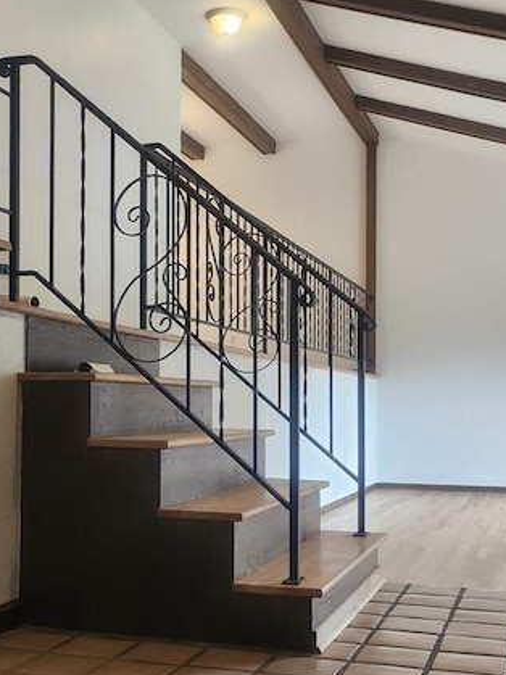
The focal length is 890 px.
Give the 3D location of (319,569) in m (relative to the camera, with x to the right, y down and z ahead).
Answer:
(0.21, 0.74, 2.79)

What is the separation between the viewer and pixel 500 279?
823cm

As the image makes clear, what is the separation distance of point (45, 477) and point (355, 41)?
14.6ft

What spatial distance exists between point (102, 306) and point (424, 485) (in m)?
4.68

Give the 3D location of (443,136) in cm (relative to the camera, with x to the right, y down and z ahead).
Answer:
(172, -181, 820)

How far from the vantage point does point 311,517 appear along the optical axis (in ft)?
11.4

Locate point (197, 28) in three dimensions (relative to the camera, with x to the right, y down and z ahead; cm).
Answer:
(-34, -186, 544)

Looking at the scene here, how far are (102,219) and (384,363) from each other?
457cm

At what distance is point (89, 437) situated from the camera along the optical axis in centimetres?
272

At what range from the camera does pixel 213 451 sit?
10.3 ft

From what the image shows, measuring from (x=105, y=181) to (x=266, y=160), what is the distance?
455 centimetres

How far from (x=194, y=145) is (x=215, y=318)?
9.81 feet

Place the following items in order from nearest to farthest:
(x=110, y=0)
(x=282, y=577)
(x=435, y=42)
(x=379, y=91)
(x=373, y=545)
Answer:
(x=282, y=577)
(x=373, y=545)
(x=110, y=0)
(x=435, y=42)
(x=379, y=91)

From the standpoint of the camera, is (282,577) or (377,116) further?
(377,116)

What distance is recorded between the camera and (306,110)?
7.71m

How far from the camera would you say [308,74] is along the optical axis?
6747mm

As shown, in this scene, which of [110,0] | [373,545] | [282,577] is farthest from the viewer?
[110,0]

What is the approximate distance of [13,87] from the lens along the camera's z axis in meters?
2.94

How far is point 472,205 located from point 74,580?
6.50 metres

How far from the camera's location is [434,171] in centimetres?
846

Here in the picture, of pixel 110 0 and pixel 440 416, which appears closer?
pixel 110 0

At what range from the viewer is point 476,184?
8.35 m

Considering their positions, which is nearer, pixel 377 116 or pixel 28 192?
pixel 28 192
